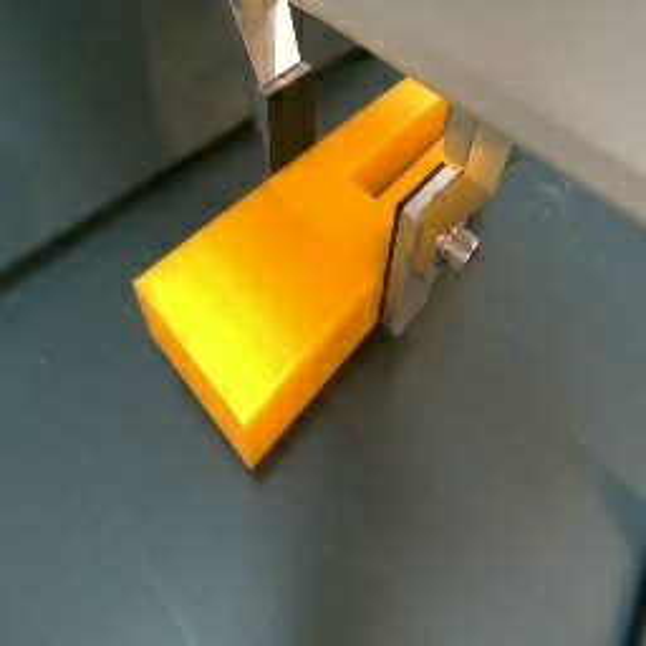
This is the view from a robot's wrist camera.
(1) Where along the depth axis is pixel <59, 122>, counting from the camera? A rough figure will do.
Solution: 16 centimeters
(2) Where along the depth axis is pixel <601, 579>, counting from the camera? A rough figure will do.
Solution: 11 centimeters
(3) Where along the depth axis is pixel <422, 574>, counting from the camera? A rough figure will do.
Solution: 11 centimeters
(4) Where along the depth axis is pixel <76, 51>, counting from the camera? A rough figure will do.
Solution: 16 centimeters
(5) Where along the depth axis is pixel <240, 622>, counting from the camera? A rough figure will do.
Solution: 10 centimeters
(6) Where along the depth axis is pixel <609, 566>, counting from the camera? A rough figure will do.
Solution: 11 centimeters
